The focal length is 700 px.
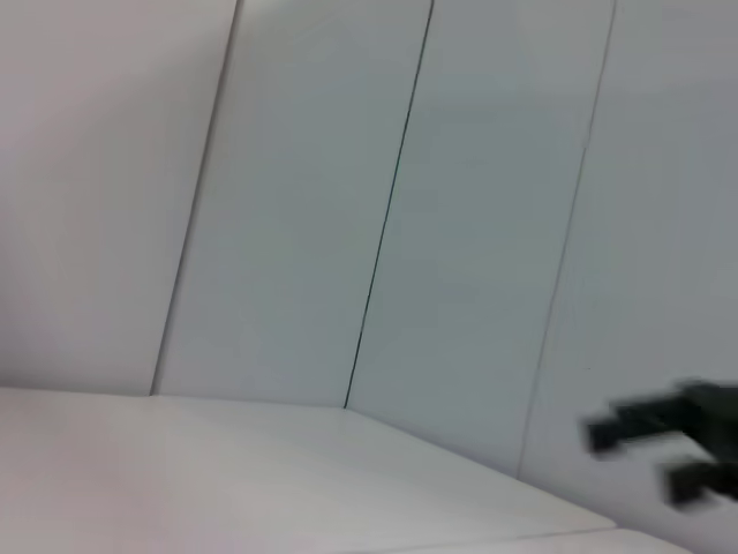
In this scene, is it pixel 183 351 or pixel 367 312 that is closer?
pixel 183 351

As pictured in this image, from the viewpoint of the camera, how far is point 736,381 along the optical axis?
86.1 centimetres

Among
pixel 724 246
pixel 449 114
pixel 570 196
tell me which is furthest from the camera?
pixel 449 114

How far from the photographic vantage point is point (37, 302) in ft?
3.186

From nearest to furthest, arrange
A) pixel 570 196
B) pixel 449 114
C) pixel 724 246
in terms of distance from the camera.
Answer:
pixel 724 246, pixel 570 196, pixel 449 114

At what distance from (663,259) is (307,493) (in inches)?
22.23

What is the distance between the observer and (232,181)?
44.41 inches

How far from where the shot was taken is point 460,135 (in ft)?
4.082

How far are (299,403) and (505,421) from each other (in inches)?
14.97

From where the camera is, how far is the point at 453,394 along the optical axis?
3.807ft

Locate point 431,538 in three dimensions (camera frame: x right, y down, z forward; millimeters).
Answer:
(69, 253, 693)

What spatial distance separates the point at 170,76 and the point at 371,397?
64.6 cm

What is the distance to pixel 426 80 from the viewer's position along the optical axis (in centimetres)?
132.3

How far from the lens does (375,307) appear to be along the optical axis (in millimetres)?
1320

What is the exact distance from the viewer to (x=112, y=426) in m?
0.875

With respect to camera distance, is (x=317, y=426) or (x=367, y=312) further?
(x=367, y=312)

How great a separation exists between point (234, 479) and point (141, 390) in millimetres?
384

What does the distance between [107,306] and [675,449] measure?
0.799 m

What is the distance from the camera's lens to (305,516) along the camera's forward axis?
26.68 inches

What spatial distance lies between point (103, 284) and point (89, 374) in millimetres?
132

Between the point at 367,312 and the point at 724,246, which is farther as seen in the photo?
the point at 367,312

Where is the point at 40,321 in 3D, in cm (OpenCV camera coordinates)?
(-44.1, 5.6, 97.7)

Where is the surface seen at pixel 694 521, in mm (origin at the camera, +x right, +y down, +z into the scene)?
(406, 293, 864)
